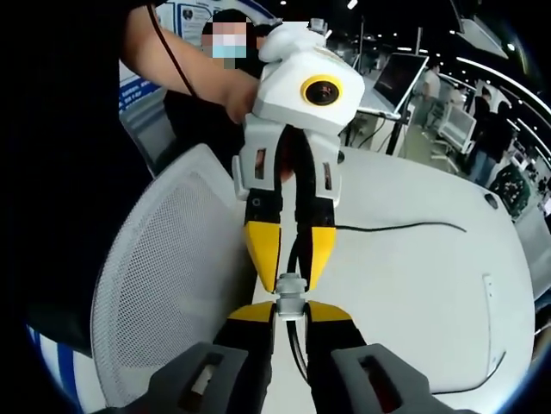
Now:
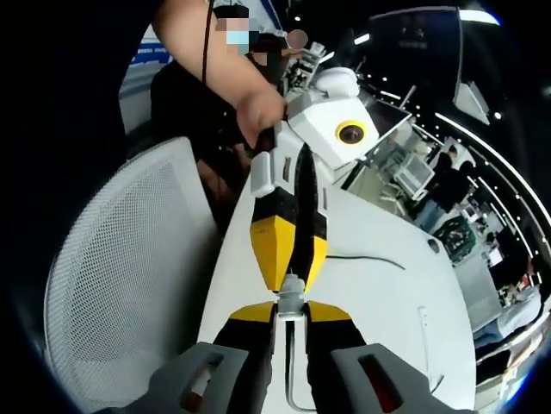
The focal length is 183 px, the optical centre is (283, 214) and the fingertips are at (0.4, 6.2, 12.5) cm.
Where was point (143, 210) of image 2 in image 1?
[178, 220]
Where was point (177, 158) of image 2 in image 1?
[200, 164]
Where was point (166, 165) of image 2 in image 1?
[190, 173]
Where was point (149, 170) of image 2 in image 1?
[174, 183]
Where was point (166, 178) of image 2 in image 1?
[194, 186]
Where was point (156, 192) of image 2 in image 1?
[187, 201]
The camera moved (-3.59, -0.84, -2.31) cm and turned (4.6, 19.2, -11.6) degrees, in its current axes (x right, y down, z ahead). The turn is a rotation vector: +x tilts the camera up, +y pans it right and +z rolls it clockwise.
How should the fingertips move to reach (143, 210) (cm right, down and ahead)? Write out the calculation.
In image 1: (178, 220)
Lens distortion: too large to triangulate
Depth by eye ≈ 20.3 cm
Right of the camera ≈ -19.8 cm
Down from the camera ≈ -0.5 cm
From the fingertips = (right, down, depth) − fingertips = (-19.8, -0.5, 20.3) − (0.4, 6.2, 12.5) = (-20.2, -6.7, 7.8) cm
Between the fingers? no
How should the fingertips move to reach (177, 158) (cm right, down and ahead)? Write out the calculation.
In image 1: (200, 164)
Lens distortion: too large to triangulate
Depth by eye ≈ 25.5 cm
Right of the camera ≈ -17.4 cm
Down from the camera ≈ -9.2 cm
From the fingertips = (right, down, depth) − fingertips = (-17.4, -9.2, 25.5) − (0.4, 6.2, 12.5) = (-17.8, -15.4, 13.0) cm
Between the fingers? no
